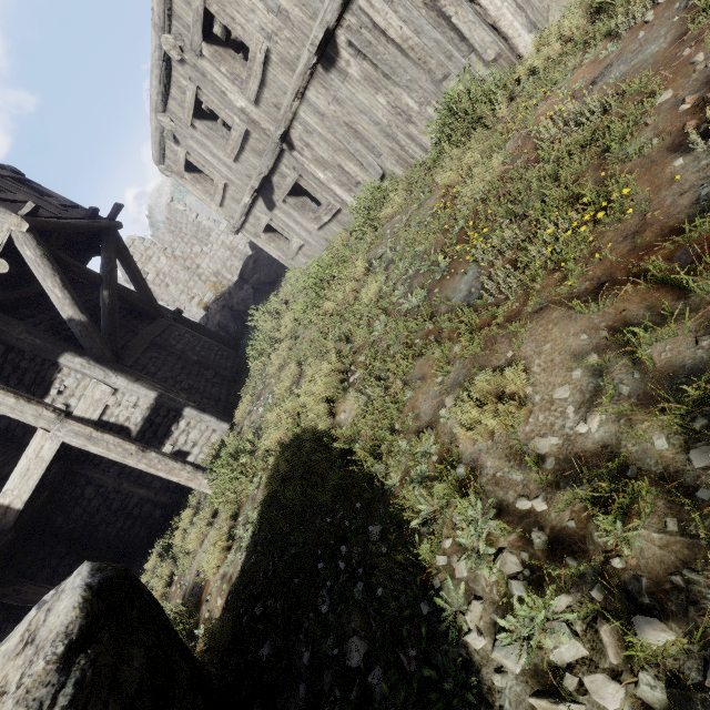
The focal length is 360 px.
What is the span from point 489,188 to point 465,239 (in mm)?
711

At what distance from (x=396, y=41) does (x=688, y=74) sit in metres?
4.47

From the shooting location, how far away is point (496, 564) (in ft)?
6.15

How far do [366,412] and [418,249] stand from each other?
251 cm

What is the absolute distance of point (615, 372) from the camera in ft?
6.29

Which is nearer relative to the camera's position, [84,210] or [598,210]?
[598,210]

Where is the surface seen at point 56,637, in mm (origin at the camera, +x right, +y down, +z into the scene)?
(-1382, 1305, 1641)

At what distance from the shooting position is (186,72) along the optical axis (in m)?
7.73

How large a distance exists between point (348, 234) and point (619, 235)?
283 inches

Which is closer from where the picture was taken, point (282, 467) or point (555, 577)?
point (555, 577)

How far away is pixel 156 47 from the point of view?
24.3 feet

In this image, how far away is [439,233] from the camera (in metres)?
4.54

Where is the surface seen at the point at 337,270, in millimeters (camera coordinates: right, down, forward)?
(-344, -1700, 7109)

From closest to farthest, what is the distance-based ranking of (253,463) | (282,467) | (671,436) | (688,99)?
(671,436), (688,99), (282,467), (253,463)

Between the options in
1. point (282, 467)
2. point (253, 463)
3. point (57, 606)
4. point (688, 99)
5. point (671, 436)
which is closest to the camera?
point (671, 436)

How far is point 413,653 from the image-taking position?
2.00 m

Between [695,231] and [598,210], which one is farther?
[598,210]

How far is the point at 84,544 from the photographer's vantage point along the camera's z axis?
31.0 feet

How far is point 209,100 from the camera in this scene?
317 inches

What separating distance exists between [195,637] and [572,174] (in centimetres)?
663

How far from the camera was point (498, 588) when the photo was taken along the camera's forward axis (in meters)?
1.76

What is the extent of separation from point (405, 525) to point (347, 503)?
2.96ft

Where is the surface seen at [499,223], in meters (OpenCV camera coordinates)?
(1.48, -1.34, 3.63)
